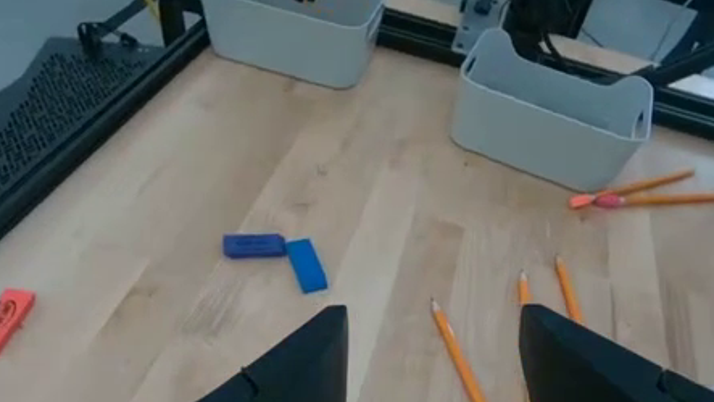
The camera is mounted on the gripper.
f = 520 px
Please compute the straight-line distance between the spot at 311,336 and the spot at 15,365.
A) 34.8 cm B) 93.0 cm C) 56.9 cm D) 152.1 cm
A
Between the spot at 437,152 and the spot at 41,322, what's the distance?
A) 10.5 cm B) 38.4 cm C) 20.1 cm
B
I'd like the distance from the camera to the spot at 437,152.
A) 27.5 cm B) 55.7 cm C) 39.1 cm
B
